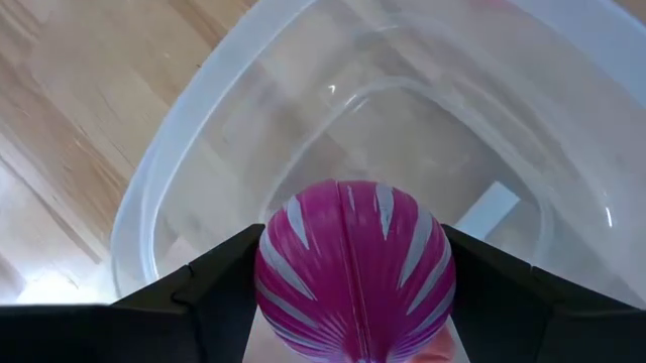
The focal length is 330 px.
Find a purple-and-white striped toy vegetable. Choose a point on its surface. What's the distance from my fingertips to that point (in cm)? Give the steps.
Where the fingertips would meet: at (356, 241), depth ≈ 11.0 cm
Purple-and-white striped toy vegetable: at (355, 268), depth ≈ 7.3 cm
Ahead = object depth - fingertip depth = 7.3 - 11.0 = -3.7 cm
Right of the fingertips ≈ -0.3 cm
Down from the fingertips ≈ 0.0 cm
Total distance = √(ahead² + right² + down²) = √((-3.7)² + (-0.3)² + 0.0²) = 3.7 cm
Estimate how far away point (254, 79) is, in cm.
14.1
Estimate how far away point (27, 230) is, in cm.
17.1
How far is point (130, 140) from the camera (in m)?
0.154
